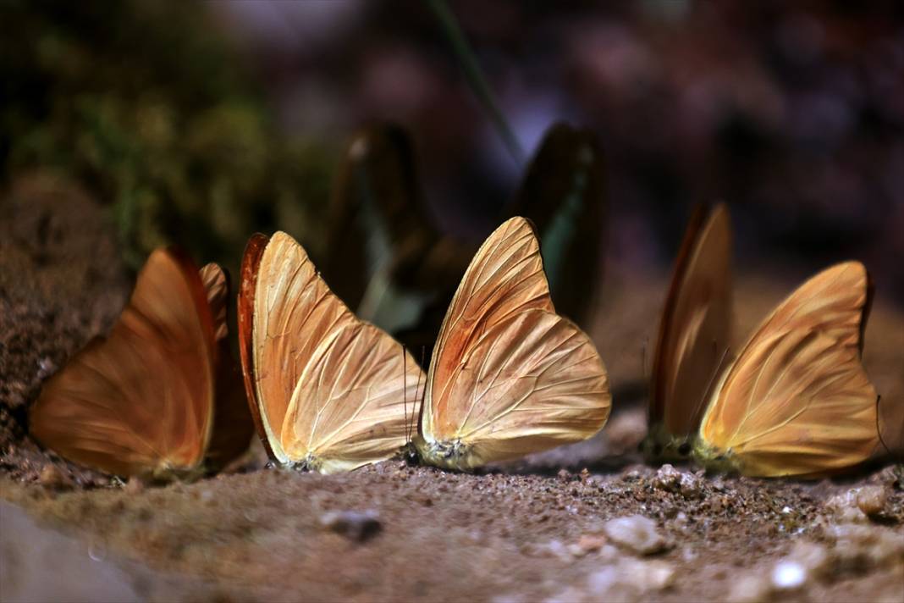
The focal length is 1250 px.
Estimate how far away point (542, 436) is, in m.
0.186
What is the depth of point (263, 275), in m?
0.177
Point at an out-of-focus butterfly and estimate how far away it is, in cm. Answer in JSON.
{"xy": [433, 259], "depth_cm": 25.1}
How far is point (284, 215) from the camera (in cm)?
28.6
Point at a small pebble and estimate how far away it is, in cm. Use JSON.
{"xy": [636, 534], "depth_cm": 16.4}
